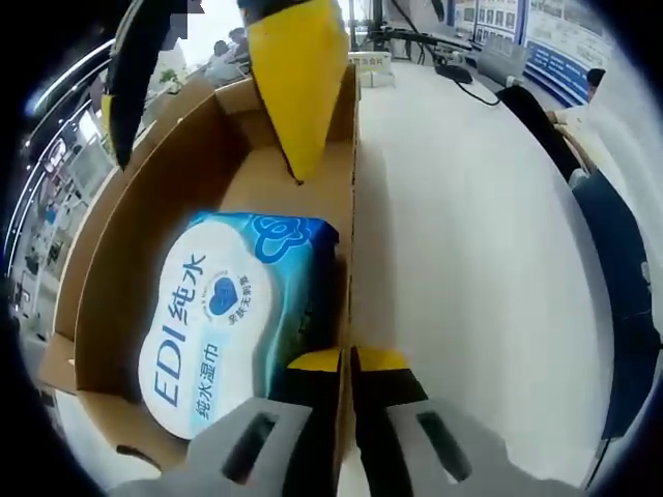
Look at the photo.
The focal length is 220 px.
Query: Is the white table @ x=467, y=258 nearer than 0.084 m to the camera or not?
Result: No.
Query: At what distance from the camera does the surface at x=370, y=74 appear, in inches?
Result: Roughly 11.3 in.
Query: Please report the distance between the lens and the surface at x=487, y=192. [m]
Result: Roughly 0.175 m.
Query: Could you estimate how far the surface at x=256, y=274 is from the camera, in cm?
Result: Roughly 8.1 cm.
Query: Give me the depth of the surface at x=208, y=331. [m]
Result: Roughly 0.069 m.
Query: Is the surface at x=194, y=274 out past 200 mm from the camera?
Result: No.
